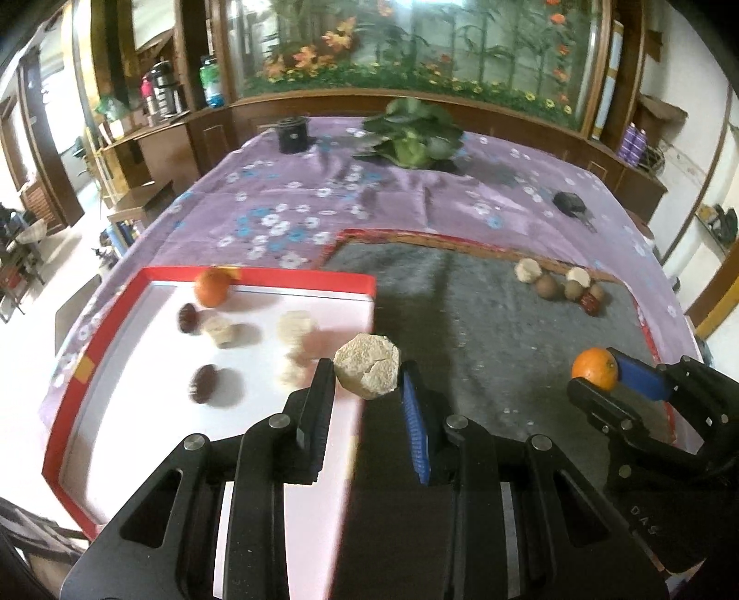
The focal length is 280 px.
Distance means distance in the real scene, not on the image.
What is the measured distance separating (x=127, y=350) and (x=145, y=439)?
10.1 cm

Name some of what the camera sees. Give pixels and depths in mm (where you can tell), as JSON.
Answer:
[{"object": "red-rimmed white tray", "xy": [259, 276], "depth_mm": 235}, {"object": "flowered glass wall", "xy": [415, 41]}, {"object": "grey mat", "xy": [462, 323], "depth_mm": 230}, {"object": "pale chunk", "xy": [366, 371], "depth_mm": 112}, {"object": "purple floral cloth", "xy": [287, 203], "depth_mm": 353}]

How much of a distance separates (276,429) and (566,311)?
0.929ft

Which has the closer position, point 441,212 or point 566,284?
point 566,284

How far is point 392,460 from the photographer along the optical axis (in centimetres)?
15.9

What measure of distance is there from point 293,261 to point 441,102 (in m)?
1.156

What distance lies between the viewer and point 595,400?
0.109 meters

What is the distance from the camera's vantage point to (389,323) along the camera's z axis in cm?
22.7

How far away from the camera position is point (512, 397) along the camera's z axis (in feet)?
0.613

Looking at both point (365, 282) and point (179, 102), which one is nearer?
point (365, 282)

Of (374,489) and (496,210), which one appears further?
(496,210)

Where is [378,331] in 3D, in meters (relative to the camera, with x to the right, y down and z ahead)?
(0.010, 0.023, 0.222)

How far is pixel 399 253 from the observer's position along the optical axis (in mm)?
275

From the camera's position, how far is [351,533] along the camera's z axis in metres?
0.127

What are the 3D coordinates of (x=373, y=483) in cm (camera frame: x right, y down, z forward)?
(0.5, 11.2, 14.9)

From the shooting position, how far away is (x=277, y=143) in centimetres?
49.9

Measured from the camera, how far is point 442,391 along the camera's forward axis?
0.190 m

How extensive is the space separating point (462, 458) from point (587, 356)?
0.406 feet
